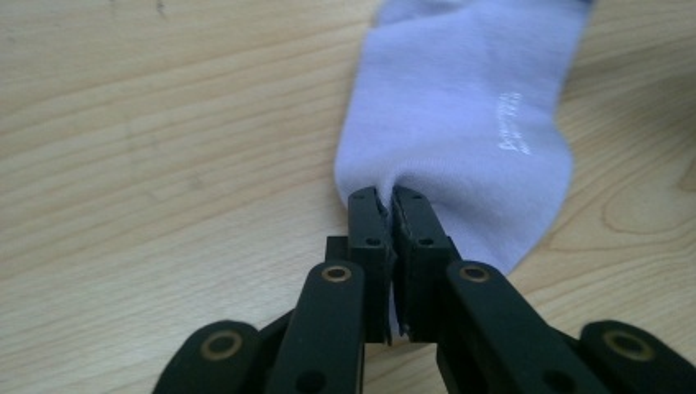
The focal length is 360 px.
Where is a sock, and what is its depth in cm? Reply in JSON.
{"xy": [450, 135], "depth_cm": 13.2}
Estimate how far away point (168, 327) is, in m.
0.11
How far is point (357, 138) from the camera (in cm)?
13.5
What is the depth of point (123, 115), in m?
0.14
